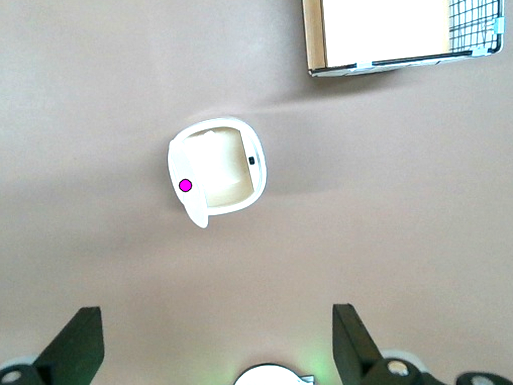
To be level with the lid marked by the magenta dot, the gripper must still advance 397 millimetres.
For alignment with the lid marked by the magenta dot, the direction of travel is left.
